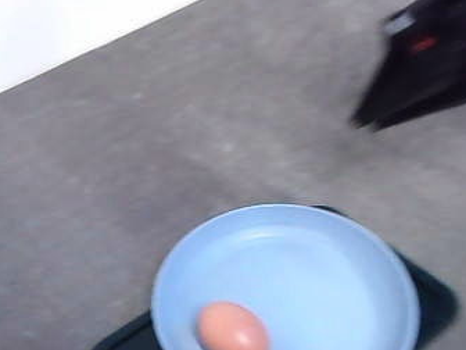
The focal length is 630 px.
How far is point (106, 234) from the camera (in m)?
0.606
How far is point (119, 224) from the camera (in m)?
0.613
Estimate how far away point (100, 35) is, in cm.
84.5
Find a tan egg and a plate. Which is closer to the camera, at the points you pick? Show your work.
Tan egg: pixel (233, 336), depth ≈ 47.6 cm
Plate: pixel (332, 292), depth ≈ 52.8 cm
Compare the depths: 47.6 < 52.8
Closer to the camera: tan egg
